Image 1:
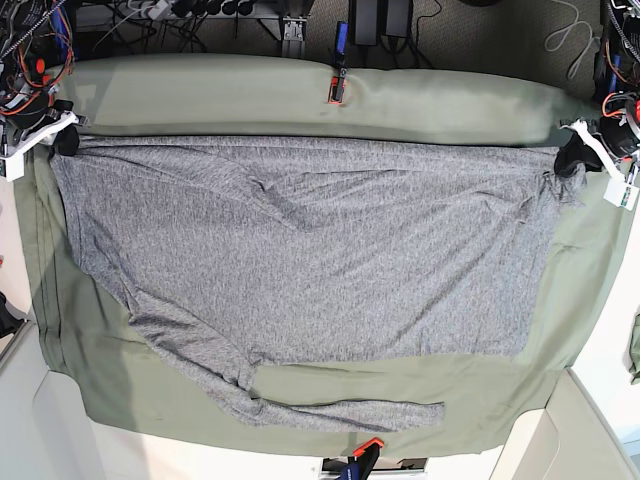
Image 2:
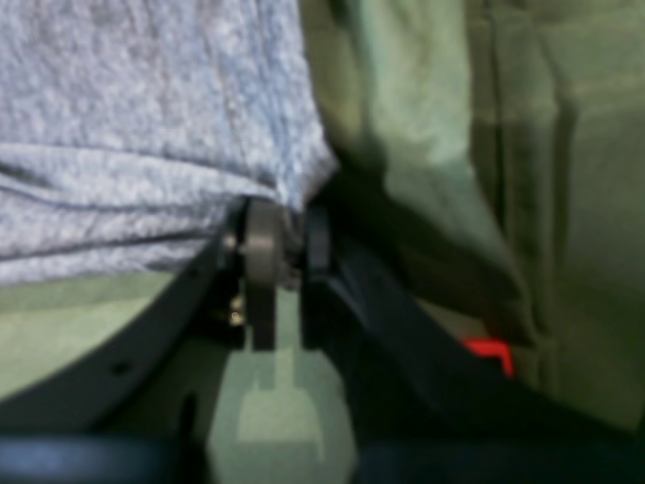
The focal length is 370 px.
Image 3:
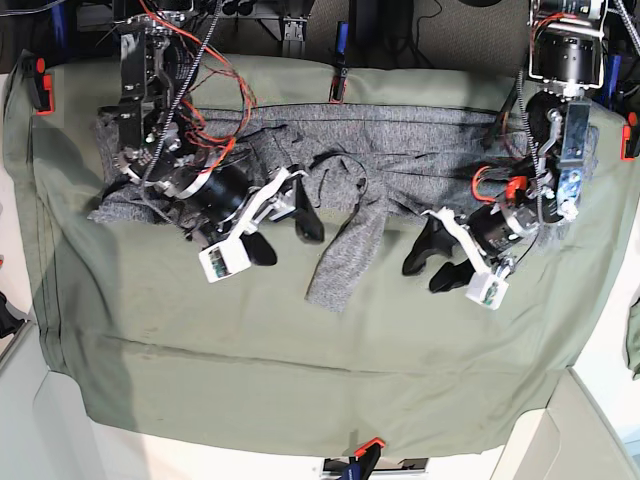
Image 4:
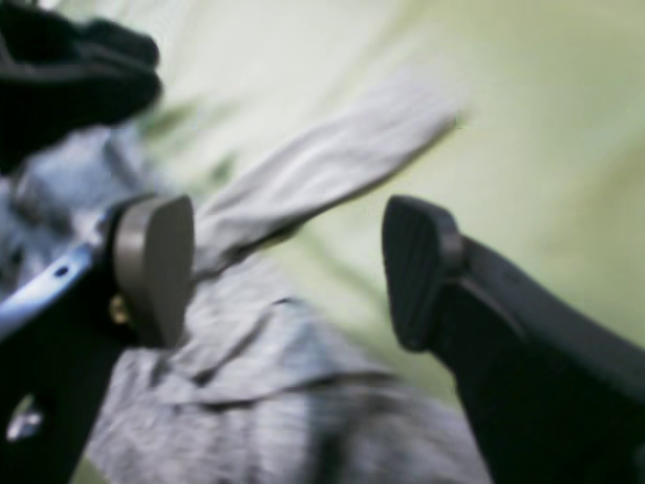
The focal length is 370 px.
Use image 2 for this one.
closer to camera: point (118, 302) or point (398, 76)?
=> point (398, 76)
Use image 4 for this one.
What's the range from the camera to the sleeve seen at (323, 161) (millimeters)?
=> approx. 252 mm
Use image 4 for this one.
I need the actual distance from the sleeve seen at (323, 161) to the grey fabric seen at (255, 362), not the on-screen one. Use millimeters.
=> approx. 138 mm
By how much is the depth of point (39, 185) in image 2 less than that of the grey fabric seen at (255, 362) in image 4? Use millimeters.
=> 60 mm
